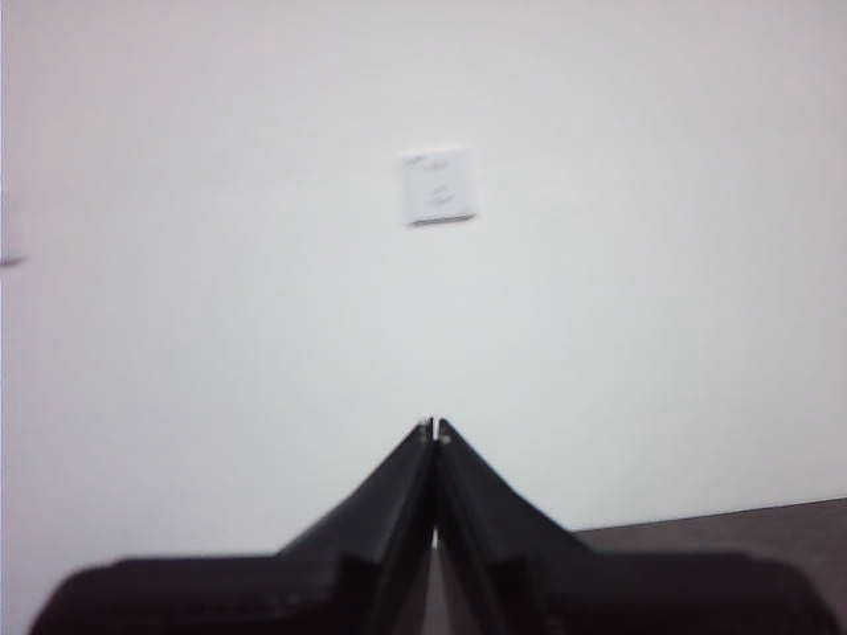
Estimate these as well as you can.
The width across the socket works out to 9.9 cm.
Relative to the camera, the socket sits at a depth of 84.3 cm.
